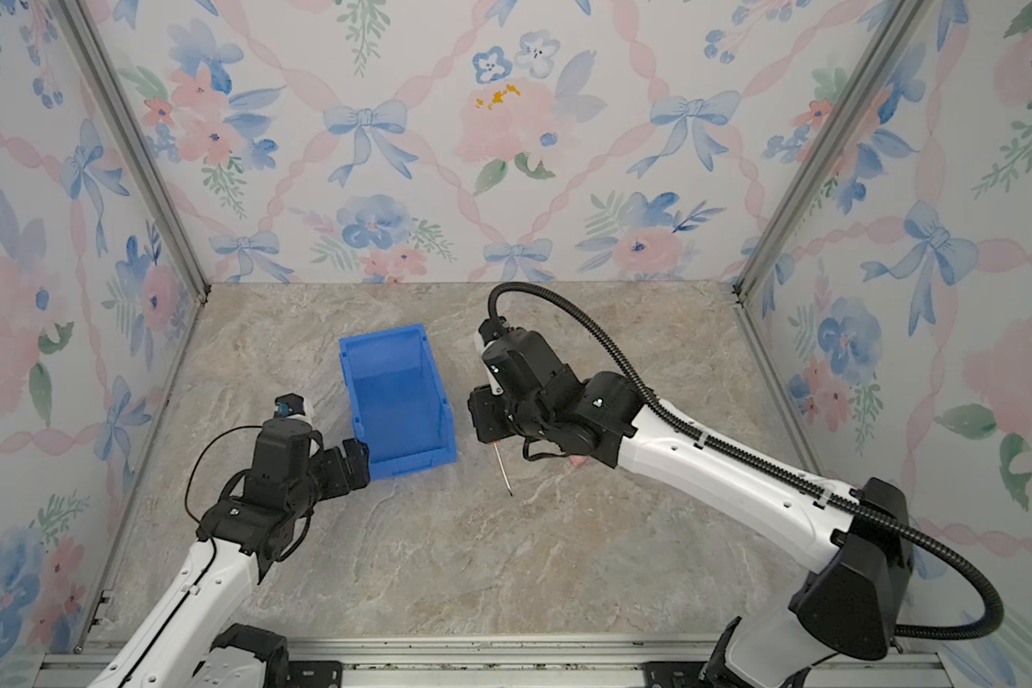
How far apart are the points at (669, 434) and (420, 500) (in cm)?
51.5
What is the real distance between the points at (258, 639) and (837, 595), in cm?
59.4
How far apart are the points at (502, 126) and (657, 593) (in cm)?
78.7
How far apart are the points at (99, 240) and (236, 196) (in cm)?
26.1
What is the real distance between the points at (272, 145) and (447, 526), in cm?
71.6
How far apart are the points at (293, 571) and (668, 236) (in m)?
0.937
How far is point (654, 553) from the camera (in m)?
0.876
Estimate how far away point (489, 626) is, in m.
0.812
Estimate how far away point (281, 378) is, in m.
1.080
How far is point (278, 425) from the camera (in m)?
0.657
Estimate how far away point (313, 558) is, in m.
0.872
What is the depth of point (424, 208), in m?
1.119
